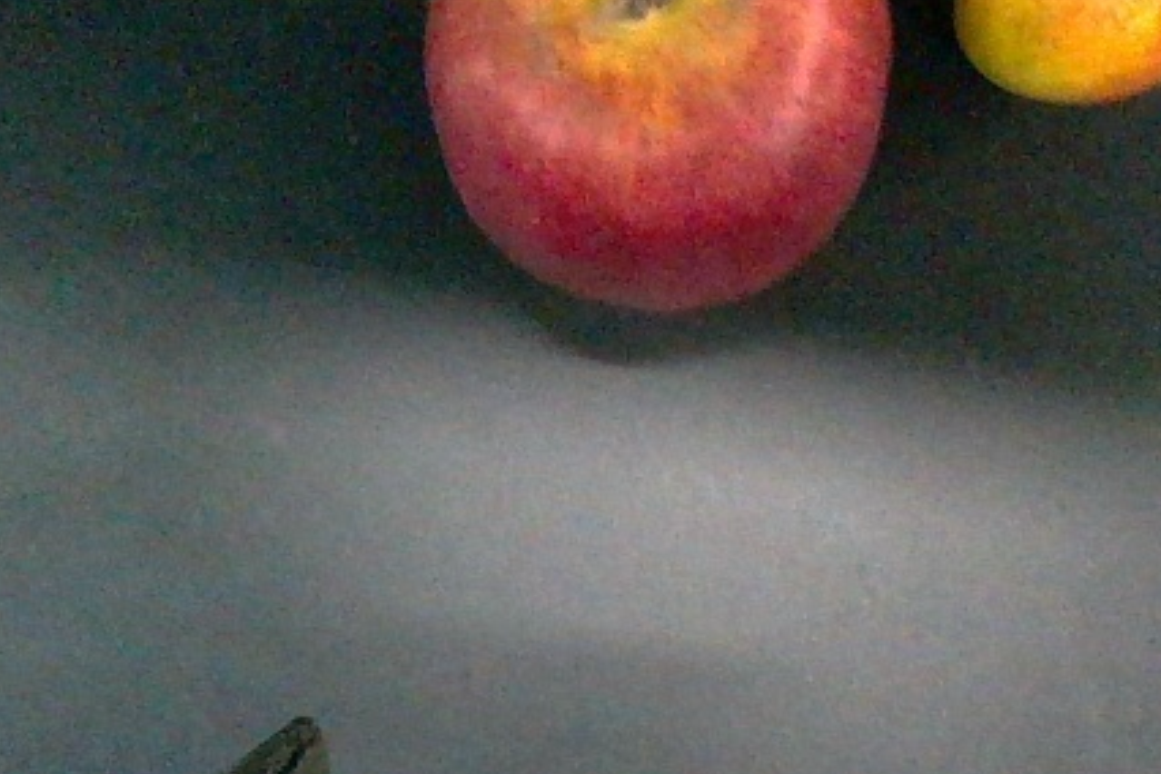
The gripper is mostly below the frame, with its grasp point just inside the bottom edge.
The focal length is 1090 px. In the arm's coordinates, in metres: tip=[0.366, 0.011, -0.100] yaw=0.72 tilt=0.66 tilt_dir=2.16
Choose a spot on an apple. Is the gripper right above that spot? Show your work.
Apple: pixel (655, 64)
Spot straight below the gripper: (659, 711)
Offset right in the picture ~ -0.008 m
Offset up in the picture ~ 0.095 m
Picture right, in the arm's axes = (cos(yaw), sin(yaw)) = (cos(0.72), sin(0.72)) = (0.752, 0.659)
Picture up, in the arm's axes = (-sin(yaw), cos(yaw)) = (-0.659, 0.752)
Move = offset right * picture right + offset up * picture up = -0.008 * (0.752, 0.659) + 0.095 * (-0.659, 0.752) = (-0.069, 0.066) m
Goal = tip + move = (0.366, 0.011) + (-0.069, 0.066) = (0.297, 0.077) m
Distance to move = sqrt((-0.069)**2 + 0.066**2) = 0.095 m
Lined up (within 0.02 m)? 0.095 >= 0.02, so no
